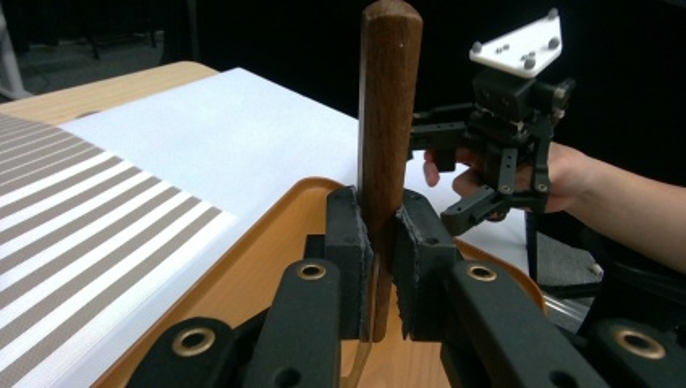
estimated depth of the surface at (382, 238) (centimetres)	9.7
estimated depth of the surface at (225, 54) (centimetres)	127.8
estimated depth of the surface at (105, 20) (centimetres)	214.7
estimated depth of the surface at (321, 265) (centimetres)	7.2
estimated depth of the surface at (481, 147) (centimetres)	28.4
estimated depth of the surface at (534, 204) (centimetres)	23.0
